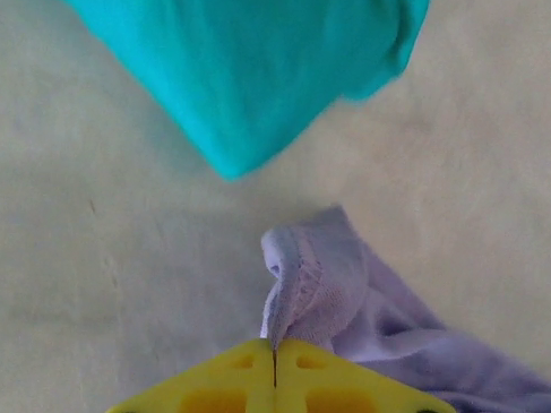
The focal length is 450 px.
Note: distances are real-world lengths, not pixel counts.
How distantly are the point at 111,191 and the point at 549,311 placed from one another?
0.270m

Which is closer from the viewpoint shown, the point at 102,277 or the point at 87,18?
the point at 87,18

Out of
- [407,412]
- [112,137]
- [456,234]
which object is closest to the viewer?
[407,412]

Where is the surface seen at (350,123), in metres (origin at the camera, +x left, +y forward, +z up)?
(-0.034, 0.203, 0.038)

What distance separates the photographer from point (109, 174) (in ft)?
0.512

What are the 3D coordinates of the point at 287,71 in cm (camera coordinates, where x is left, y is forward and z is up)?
(-0.4, 13.3, 4.1)

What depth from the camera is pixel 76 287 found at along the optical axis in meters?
0.153

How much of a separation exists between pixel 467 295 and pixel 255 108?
0.579 feet

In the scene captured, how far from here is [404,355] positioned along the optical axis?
0.207 meters

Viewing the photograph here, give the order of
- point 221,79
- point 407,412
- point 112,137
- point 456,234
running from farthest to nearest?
point 456,234, point 112,137, point 221,79, point 407,412

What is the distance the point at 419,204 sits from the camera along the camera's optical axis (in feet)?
0.736

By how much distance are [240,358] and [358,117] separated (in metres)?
0.147

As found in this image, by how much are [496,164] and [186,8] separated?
0.658 feet

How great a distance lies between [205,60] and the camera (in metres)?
0.126

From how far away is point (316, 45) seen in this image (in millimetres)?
136

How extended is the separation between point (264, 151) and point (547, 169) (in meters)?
0.218

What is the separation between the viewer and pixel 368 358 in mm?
192

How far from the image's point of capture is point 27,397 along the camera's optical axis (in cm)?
14.8

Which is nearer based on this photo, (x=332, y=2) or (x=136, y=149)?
(x=332, y=2)

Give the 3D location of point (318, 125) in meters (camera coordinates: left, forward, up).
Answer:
(-0.019, 0.195, 0.036)

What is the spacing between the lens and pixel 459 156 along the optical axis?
237 millimetres

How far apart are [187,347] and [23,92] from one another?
10.8cm

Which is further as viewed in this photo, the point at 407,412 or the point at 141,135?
the point at 141,135
